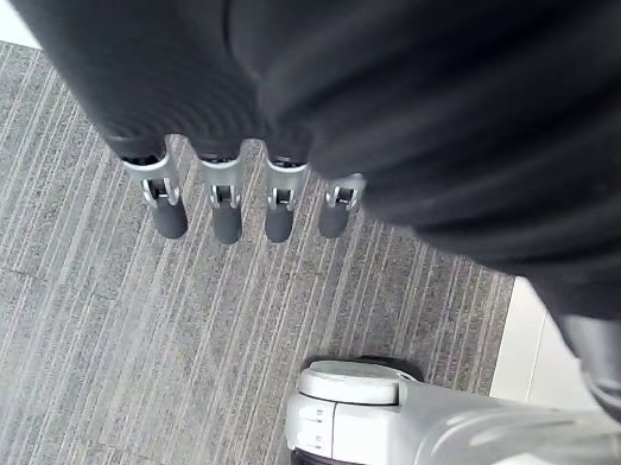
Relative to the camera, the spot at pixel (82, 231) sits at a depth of 593 mm.
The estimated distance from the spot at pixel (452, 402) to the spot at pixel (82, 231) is 598 mm.
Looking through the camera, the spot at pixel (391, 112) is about 69 mm away.
